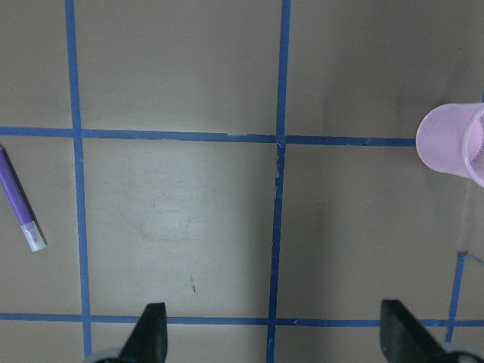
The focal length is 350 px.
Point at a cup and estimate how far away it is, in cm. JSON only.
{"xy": [451, 143], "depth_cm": 34.8}
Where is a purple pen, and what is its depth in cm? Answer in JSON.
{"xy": [18, 200], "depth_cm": 41.8}
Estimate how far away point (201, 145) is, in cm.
42.0
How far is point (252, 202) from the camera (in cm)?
43.4
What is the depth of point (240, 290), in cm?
45.6
